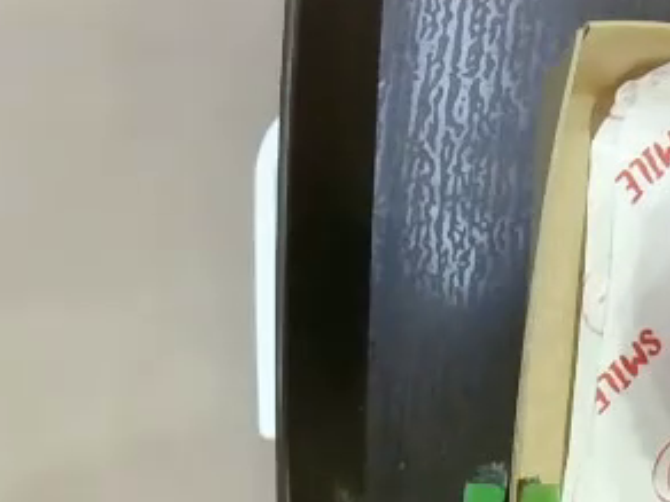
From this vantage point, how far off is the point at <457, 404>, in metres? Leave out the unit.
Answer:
0.423
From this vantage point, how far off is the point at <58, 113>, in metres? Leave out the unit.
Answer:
0.467
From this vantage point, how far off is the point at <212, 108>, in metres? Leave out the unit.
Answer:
0.445
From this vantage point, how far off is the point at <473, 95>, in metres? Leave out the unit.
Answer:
0.403
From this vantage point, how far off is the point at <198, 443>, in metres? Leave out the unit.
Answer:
0.465
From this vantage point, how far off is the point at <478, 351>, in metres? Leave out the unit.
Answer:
0.417
